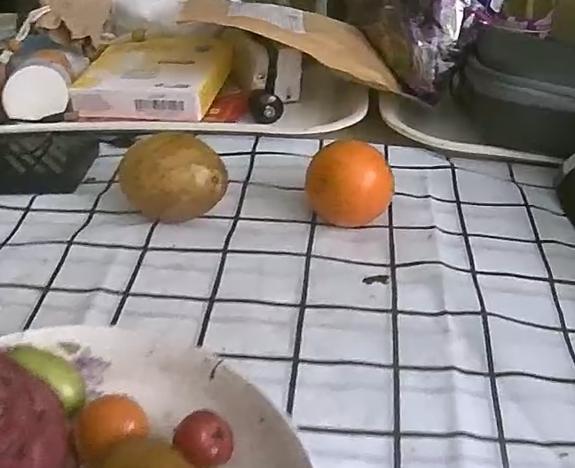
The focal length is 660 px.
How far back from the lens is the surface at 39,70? Approximately 0.485 m
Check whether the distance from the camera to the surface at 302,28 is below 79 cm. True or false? True
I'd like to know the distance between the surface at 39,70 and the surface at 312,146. Approximately 0.219 m
